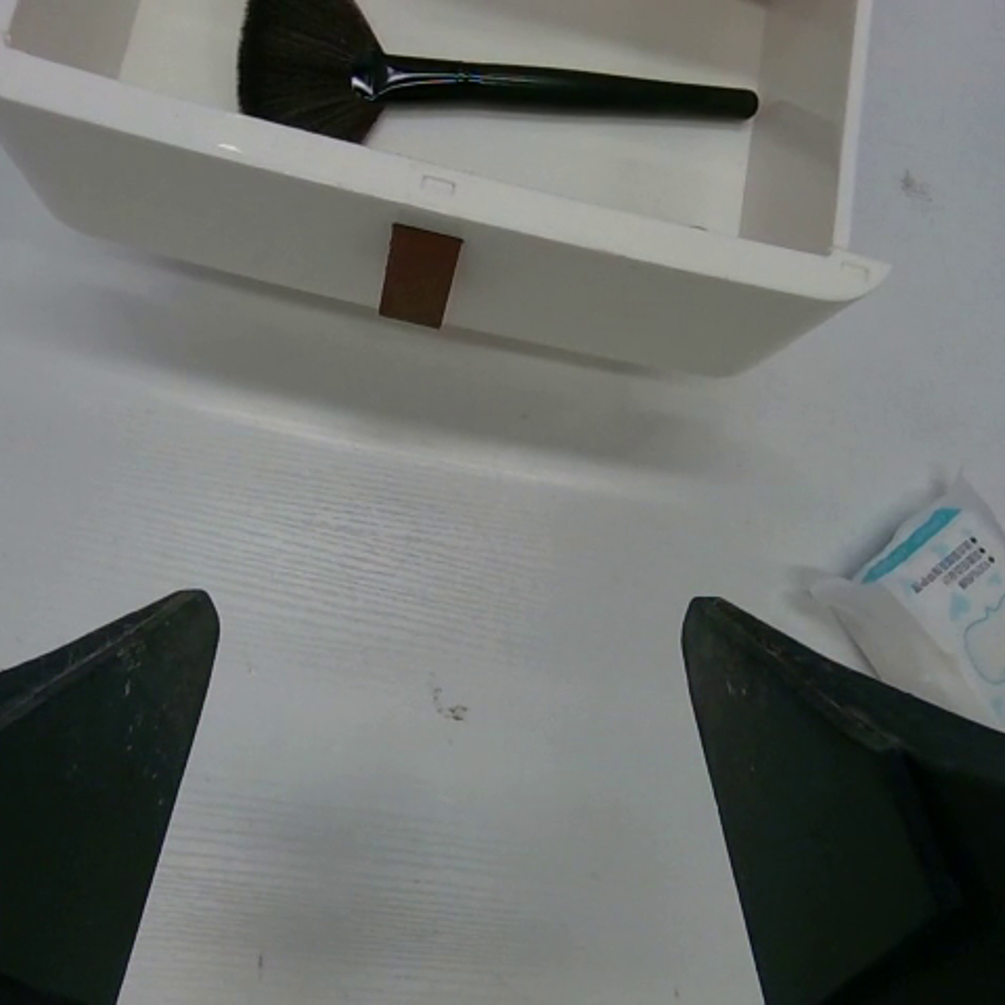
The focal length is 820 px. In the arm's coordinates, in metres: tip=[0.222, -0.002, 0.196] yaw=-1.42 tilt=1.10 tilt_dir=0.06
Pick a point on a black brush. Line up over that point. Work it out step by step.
Black brush: at (313, 68)
Spot straight below the gripper: (383, 650)
Error right in the image ≈ -0.036 m
Error up in the image ≈ 0.190 m
Image right, in the arm's axes = (cos(yaw), sin(yaw)) = (cos(-1.42), sin(-1.42)) = (0.150, -0.989)
Image up, in the arm's axes = (-sin(yaw), cos(yaw)) = (0.989, 0.150)
Move = error right × image right + error up × image up = -0.036 × (0.150, -0.989) + 0.190 × (0.989, 0.150) = (0.183, 0.064) m
New position = tip + move = (0.222, -0.002) + (0.183, 0.064) = (0.405, 0.062) m
Distance to move = √(0.183² + 0.064²) = 0.194 m
Lined up already (within 0.02 m)? 0.194 ≥ 0.02, so no
